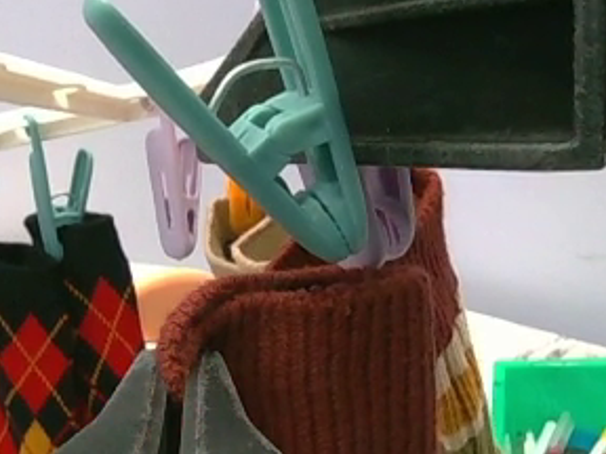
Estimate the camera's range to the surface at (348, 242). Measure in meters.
0.145
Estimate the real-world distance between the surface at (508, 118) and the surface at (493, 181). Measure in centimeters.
81.4
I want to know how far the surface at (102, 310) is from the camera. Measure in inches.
16.1
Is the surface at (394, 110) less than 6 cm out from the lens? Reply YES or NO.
NO
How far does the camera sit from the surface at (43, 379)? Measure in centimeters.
41.5
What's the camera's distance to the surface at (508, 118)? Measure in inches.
4.9
